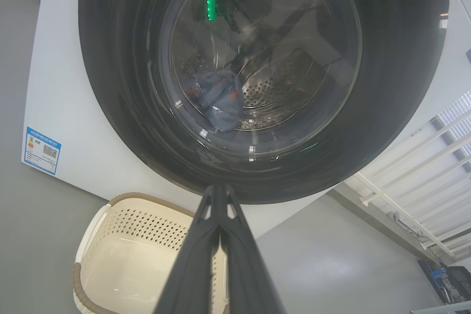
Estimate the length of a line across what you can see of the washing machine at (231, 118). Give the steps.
Real size ≈ 71.6 cm
Edges: (25, 118), (429, 118)
Size in pixels = 429 - 25 = 404 px
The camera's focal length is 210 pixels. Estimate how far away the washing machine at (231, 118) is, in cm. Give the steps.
Distance = focal length · real size / size in pixels = 210 · 71.6 / 404 = 37.2 cm
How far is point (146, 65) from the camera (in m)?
0.30
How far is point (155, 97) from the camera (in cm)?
32.9
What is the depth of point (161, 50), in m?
0.31
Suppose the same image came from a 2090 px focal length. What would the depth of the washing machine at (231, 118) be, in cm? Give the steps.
Distance = focal length · real size / size in pixels = 2090 · 71.6 / 404 = 370.4 cm
